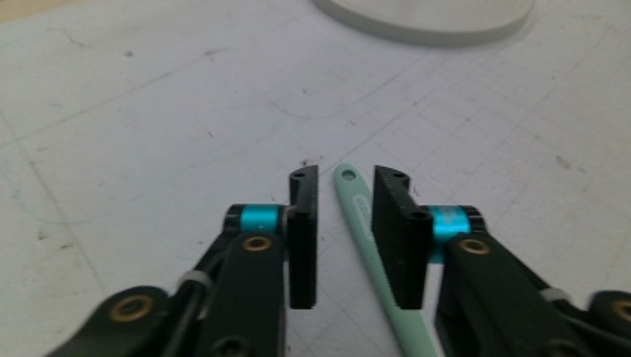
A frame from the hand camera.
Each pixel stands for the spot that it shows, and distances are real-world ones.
| line length the spot at pixel column 543, row 75 to the spot at pixel column 488, row 82 | 4.6 cm |
| line length the spot at pixel column 185, row 78 to the spot at pixel column 542, row 158 | 22.4 cm |
| line length the spot at pixel column 69, row 73 to the spot at pixel column 261, row 214 | 20.6 cm |
| estimated depth of the spot at pixel column 542, row 158 | 18.4 cm |
| distance from camera to the spot at pixel column 69, row 73 | 20.7 cm |
